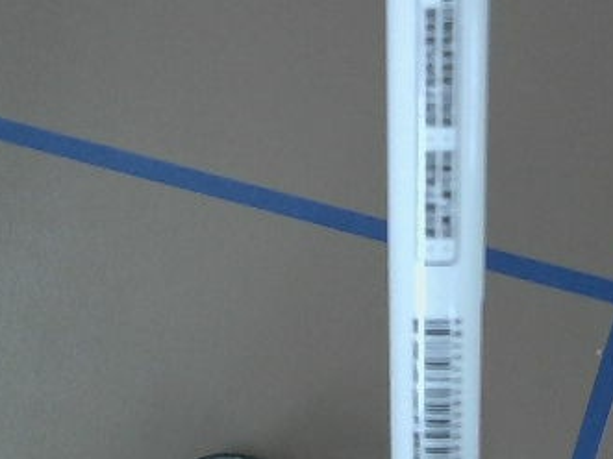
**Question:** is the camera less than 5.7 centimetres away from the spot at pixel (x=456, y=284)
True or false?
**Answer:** false

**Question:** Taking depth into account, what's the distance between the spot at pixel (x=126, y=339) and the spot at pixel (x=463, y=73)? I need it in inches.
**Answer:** 12.8

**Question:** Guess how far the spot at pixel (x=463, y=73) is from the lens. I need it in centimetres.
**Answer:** 12.0

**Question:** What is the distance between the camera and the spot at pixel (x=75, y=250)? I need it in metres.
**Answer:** 0.414

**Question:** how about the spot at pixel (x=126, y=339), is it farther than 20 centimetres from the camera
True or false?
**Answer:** true

